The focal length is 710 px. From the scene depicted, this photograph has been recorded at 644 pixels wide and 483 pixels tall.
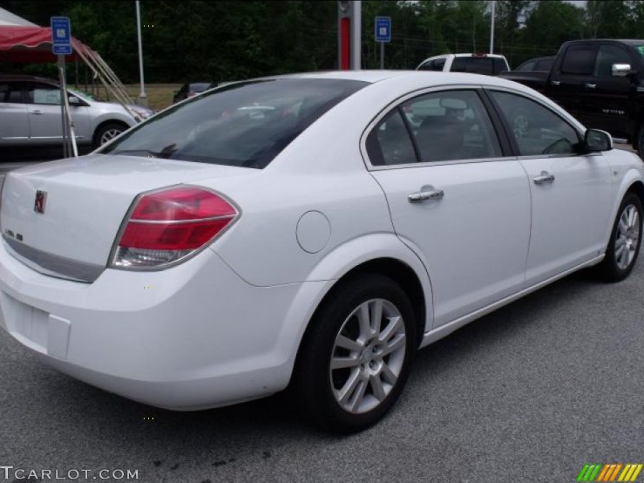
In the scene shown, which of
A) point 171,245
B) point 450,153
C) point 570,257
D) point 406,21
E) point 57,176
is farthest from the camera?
point 406,21

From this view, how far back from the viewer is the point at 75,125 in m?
14.2

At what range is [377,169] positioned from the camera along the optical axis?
10.2 ft

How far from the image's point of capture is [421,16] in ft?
254

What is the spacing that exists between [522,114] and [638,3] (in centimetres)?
6134

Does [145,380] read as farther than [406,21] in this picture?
No

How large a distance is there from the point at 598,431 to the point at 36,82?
44.8ft

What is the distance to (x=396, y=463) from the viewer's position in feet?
9.11

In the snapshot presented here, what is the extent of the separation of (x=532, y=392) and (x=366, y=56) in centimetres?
7178

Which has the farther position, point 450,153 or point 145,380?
point 450,153

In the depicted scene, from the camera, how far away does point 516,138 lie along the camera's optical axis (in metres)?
4.02

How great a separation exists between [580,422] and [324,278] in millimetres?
1343

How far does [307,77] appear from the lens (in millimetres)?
3679

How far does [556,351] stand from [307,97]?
1975 millimetres

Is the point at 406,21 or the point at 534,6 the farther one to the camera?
the point at 406,21

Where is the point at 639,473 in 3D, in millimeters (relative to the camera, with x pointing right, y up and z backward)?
(1201, -879, -2698)

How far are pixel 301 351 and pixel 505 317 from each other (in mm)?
2193

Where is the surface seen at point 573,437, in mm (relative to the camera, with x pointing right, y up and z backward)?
(1048, -814, -2965)

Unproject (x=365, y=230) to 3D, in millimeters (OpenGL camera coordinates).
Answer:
(178, 44, -2909)

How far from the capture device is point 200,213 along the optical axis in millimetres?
2478

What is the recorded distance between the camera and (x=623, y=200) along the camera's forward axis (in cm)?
503

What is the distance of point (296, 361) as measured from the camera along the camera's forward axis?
2764mm

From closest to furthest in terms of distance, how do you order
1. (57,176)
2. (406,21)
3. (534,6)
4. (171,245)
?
(171,245), (57,176), (534,6), (406,21)
